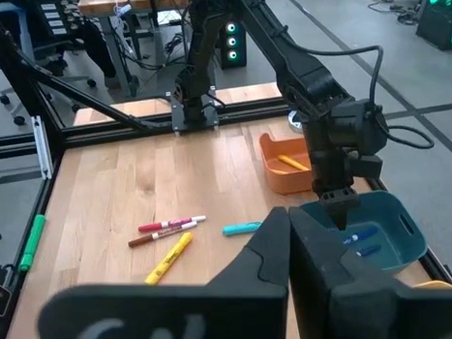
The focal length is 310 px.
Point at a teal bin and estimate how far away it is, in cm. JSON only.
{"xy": [380, 217], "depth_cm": 60.6}
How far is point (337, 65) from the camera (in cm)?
287.3
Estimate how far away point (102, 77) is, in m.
2.566
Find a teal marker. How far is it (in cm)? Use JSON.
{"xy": [26, 262], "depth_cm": 56.6}
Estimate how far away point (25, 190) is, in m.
1.829
